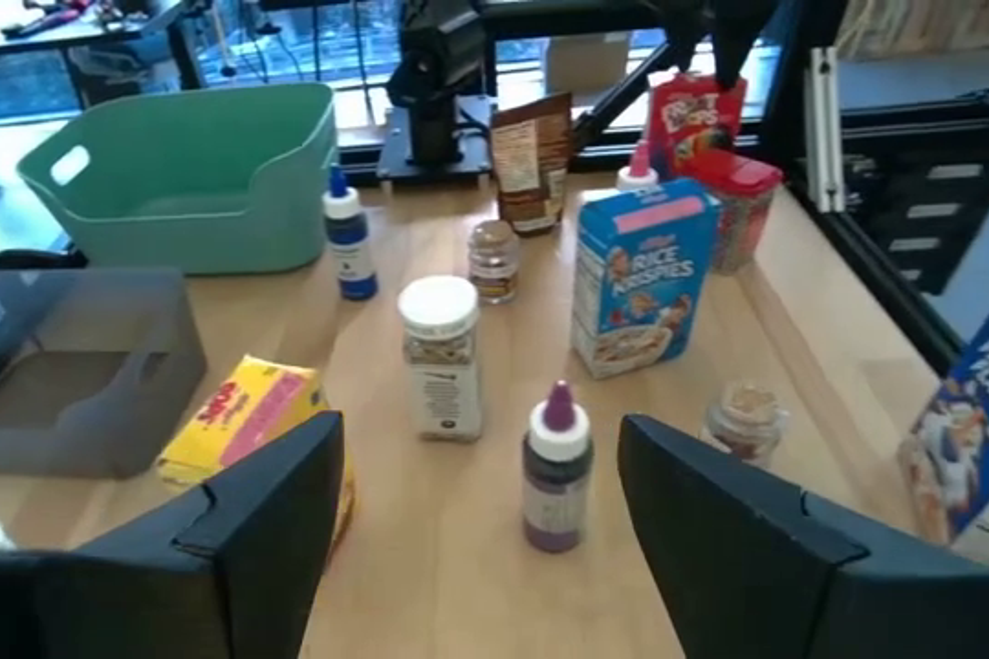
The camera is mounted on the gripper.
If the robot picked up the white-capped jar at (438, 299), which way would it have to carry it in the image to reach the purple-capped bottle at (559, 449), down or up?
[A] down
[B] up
A
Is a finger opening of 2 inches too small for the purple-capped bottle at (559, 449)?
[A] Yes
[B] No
B
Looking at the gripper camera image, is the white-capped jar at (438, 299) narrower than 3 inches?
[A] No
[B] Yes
B
